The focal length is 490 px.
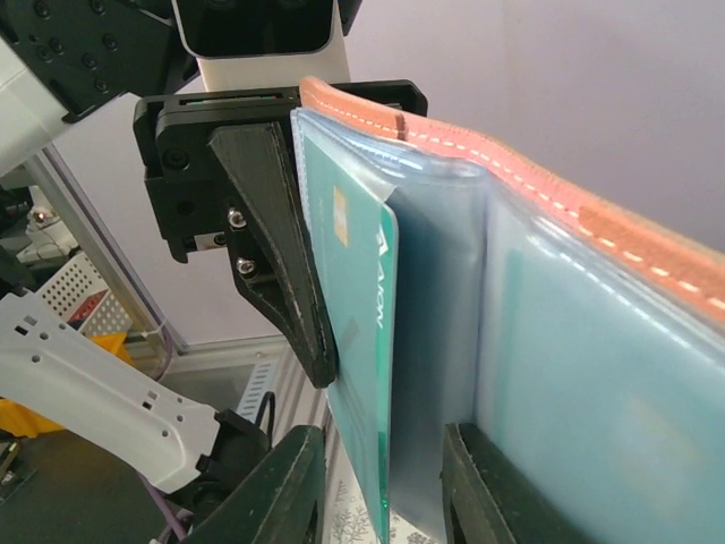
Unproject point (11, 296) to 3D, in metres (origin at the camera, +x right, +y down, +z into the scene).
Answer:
(-0.252, 0.018, 0.356)

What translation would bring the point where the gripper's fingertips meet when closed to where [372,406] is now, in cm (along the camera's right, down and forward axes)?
(-0.3, -0.7, 0.5)

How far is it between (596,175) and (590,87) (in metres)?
0.101

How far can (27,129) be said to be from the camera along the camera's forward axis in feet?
0.798

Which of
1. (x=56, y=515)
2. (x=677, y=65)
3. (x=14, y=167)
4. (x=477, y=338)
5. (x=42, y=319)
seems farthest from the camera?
(x=56, y=515)

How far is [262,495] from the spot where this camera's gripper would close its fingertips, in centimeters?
3.6

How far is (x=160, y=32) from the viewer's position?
0.675 feet

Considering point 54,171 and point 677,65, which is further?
point 54,171

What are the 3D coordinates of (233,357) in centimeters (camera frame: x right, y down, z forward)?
(-19.9, 13.3, 76.2)

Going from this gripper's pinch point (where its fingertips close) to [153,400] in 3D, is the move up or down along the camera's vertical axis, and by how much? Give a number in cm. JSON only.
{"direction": "down", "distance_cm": 7.0}

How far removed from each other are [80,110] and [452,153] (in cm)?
22.1

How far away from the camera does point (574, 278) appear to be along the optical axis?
0.213 feet

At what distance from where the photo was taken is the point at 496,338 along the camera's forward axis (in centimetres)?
8.1

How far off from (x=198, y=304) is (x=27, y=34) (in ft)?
1.886

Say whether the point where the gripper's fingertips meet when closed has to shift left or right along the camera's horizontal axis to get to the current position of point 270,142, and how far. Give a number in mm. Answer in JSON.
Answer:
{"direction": "left", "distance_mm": 33}

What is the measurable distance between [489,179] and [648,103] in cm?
53.8

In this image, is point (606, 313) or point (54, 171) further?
point (54, 171)

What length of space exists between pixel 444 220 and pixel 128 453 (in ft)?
1.333

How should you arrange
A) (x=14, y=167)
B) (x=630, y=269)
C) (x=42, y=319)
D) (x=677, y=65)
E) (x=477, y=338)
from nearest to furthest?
(x=630, y=269) < (x=477, y=338) < (x=14, y=167) < (x=42, y=319) < (x=677, y=65)

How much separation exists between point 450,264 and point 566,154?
20.81 inches

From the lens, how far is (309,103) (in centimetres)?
11.9

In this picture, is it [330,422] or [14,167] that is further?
[330,422]

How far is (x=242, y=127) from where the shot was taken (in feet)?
0.487

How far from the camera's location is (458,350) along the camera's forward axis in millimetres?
87

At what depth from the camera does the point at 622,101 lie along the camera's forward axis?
1.645ft

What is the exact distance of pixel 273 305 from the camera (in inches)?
6.24

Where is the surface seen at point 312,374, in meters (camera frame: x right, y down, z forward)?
(-0.013, 0.027, 0.128)
